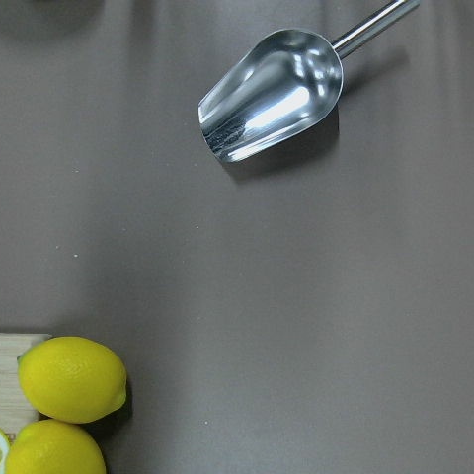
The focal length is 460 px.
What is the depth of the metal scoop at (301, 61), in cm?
44.5
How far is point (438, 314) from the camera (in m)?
0.441
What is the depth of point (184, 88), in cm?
46.4
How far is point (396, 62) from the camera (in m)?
0.476
